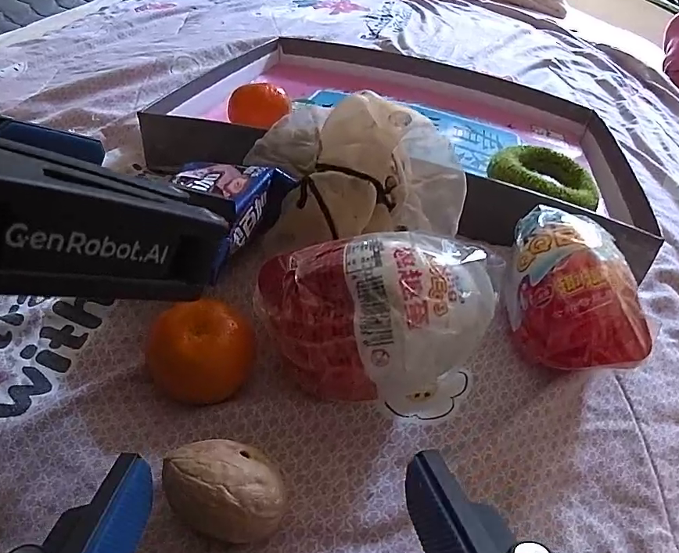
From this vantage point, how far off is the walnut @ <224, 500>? 11.0 cm
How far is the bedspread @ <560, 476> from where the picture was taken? 14.6 cm
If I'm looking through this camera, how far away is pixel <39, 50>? 45.9 cm
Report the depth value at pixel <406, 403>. 16.4 cm
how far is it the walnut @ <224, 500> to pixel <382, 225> 11.4 cm
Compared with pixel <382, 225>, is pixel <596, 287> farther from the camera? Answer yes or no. No
